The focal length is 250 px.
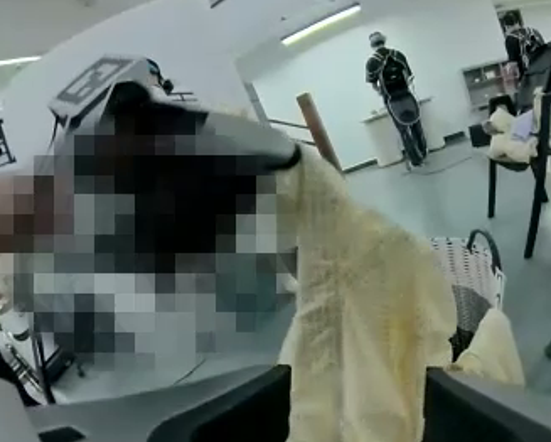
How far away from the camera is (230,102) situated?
166.0 cm

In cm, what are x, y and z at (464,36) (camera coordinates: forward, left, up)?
(266.7, -250.9, 288.1)

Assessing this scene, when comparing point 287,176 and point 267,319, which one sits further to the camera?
point 267,319

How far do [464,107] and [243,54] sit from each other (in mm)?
3789

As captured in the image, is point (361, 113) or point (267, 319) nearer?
point (267, 319)

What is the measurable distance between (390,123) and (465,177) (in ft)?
6.159

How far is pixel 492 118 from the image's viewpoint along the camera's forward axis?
73.0 cm

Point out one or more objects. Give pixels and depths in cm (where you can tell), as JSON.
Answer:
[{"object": "garment", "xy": [353, 306]}, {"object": "basket", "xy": [474, 272], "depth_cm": 43.2}]

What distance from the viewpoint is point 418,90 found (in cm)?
327.5

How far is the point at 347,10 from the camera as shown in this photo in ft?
9.607

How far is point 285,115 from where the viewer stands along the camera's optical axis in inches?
171.58

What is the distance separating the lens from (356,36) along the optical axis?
3413mm

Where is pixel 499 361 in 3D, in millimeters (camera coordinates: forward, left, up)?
(203, -262, -176)

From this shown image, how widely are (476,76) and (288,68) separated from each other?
2.982 meters

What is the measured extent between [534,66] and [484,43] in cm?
335.5

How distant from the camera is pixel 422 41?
2.992 m

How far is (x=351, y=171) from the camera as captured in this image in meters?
4.235

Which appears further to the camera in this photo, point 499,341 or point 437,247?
point 437,247
